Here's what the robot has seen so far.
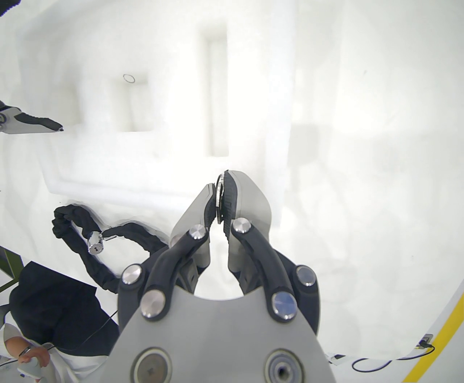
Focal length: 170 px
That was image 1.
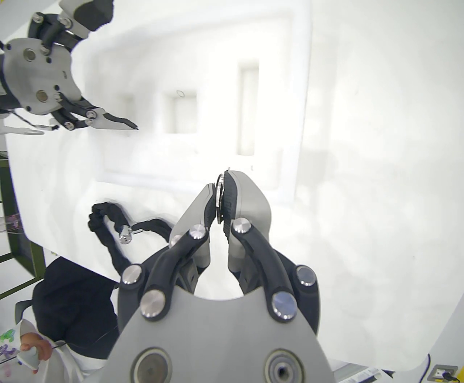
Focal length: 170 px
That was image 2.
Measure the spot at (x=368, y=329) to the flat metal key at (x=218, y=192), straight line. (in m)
My estimate is 0.29 m.
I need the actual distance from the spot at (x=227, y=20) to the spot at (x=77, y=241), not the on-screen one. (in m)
Around 0.53 m.
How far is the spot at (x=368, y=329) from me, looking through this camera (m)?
0.21 m, roughly.
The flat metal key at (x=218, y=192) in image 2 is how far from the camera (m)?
Somewhere near 0.12 m.
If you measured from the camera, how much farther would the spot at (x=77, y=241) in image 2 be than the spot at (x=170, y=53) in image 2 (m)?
0.21 m more distance.
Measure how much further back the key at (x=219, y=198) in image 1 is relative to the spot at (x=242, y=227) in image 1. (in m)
Something like 0.03 m.
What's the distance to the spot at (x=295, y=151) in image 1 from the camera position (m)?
Around 0.17 m.
